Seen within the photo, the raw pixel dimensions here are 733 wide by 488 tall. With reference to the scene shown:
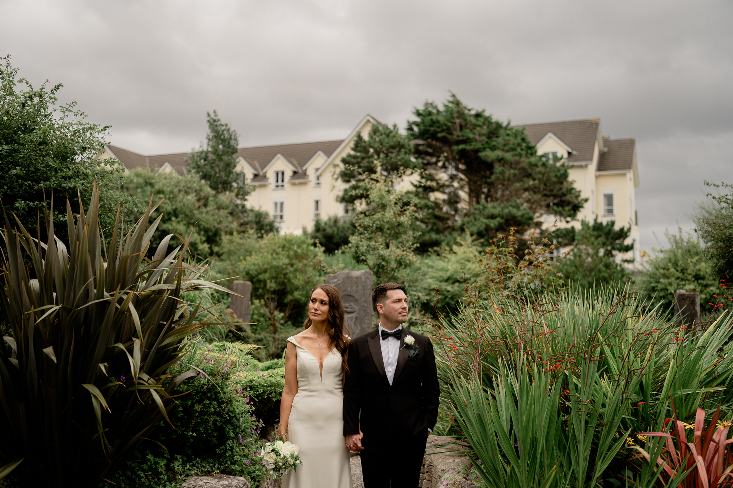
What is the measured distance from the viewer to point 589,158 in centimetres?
2773

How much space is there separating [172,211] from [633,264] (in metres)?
15.7

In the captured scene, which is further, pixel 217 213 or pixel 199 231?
pixel 217 213

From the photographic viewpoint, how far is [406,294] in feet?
41.8

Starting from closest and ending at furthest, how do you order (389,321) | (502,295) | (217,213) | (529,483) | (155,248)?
1. (529,483)
2. (389,321)
3. (502,295)
4. (155,248)
5. (217,213)

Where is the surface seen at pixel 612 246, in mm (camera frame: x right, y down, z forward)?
(8802, 103, 18047)

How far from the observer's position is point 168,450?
4.09 meters

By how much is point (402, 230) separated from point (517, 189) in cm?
828

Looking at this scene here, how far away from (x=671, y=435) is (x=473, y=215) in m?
15.7

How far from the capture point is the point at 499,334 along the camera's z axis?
4633 mm

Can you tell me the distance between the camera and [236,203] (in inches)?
948

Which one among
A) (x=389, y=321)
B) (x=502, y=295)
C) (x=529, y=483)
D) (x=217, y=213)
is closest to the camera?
(x=529, y=483)

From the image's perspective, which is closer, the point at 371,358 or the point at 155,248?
the point at 371,358

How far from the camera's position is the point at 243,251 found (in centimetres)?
1566

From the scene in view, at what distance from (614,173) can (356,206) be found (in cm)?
1762

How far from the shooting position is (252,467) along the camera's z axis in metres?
4.45

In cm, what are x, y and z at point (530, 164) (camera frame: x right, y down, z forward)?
(613, -297, 1888)

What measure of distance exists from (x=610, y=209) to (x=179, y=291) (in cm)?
3034

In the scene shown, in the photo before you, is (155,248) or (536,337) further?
(155,248)

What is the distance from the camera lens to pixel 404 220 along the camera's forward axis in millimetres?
12289

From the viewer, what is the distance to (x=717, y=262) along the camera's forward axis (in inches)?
344

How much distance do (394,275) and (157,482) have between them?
355 inches

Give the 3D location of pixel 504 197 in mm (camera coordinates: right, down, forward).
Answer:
(5264, -1774, 19266)
